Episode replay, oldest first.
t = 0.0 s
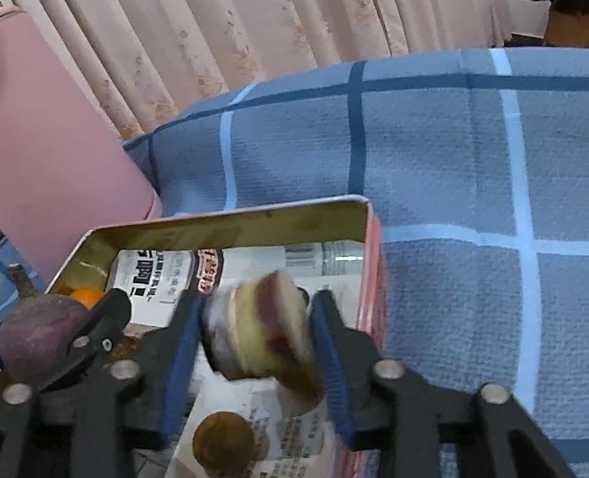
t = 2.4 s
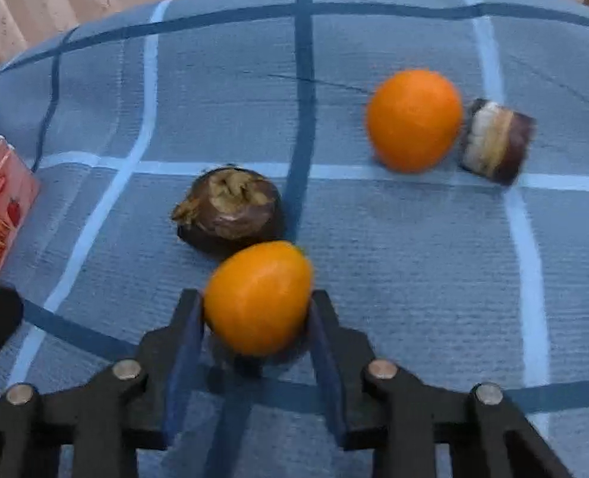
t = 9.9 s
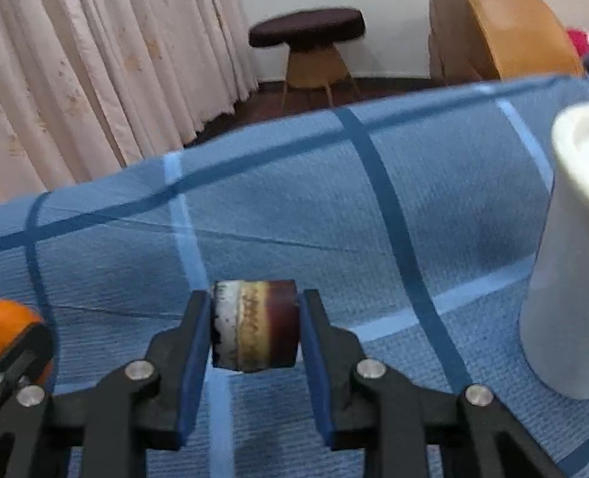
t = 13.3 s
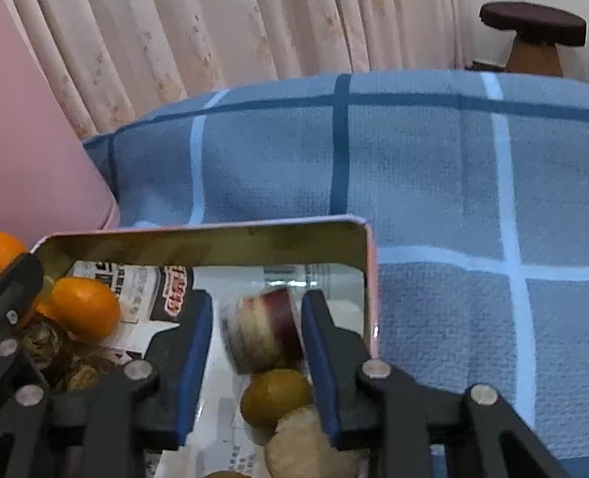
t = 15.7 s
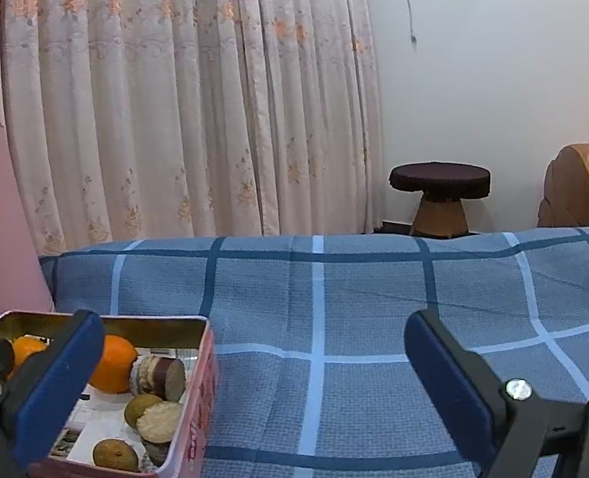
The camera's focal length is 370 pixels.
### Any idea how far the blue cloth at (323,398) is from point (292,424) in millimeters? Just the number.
33

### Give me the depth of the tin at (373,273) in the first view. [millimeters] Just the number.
143

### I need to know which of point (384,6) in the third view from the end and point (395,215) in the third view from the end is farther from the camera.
point (384,6) in the third view from the end

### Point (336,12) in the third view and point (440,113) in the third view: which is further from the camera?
point (336,12) in the third view

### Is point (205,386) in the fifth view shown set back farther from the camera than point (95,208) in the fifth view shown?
Nope

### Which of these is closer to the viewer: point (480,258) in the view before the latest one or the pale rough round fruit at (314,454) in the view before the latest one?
pale rough round fruit at (314,454) in the view before the latest one

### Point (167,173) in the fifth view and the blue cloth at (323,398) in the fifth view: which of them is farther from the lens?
point (167,173) in the fifth view

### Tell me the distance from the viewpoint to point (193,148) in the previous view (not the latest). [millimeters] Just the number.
254

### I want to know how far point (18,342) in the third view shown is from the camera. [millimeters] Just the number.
109

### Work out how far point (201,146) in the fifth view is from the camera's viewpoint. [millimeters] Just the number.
1279

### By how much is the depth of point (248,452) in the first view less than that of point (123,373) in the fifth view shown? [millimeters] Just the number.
100

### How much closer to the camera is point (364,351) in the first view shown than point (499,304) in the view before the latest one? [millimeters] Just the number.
67

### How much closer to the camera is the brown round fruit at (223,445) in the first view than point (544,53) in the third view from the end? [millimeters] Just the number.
587

